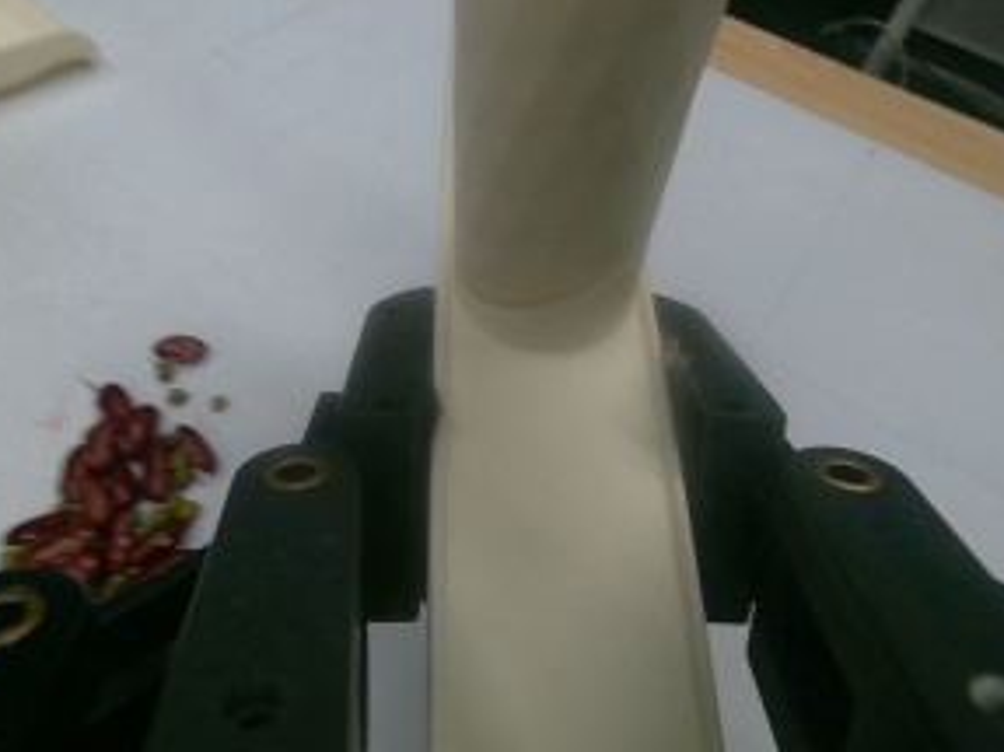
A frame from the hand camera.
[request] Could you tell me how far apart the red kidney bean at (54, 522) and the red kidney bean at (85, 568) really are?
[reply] 1.5 cm
